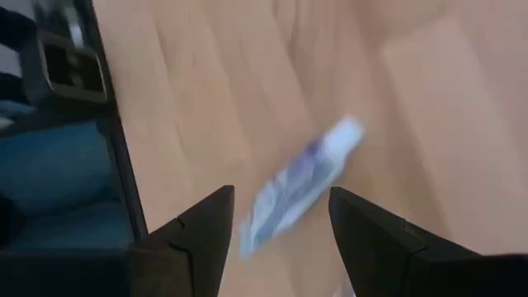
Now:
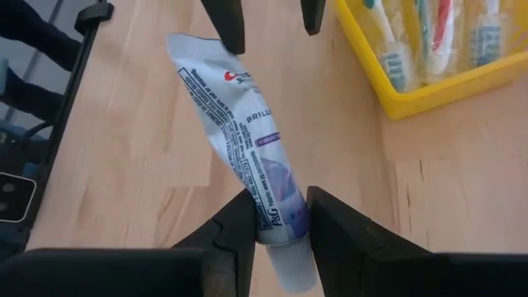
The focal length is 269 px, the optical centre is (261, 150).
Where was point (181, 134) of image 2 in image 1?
out of view
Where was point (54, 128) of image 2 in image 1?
[78, 3]
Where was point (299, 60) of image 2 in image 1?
out of view
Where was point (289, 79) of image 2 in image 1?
out of view
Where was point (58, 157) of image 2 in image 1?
[102, 30]
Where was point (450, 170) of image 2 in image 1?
out of view
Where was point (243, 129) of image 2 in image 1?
out of view
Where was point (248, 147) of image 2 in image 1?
out of view
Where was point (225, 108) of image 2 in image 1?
out of view
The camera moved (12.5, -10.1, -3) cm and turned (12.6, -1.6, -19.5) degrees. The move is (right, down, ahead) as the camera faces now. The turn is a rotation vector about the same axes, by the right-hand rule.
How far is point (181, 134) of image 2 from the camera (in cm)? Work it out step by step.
Match in image 1: out of view, so can't triangulate
Depth by eye ≈ 25.4 cm
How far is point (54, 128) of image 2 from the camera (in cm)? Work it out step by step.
Match in image 1: (78, 3)
Lens distortion: small
Without the rotation = (78, 3) rotated by (-12.6, 1.6, 19.5) degrees = (150, 30)
Disparity in y = 30 - 128 = -98 px
Pixels from centre = 30 - 150 = -120 px
Depth = (focal length · move down - pixels from centre · move ahead) / disparity = (269 · (-10.1) - (-120) · (-3)) / (-98) = (-2716.9 - 360) / (-98) = -3076.9 / (-98) = 31.4 cm
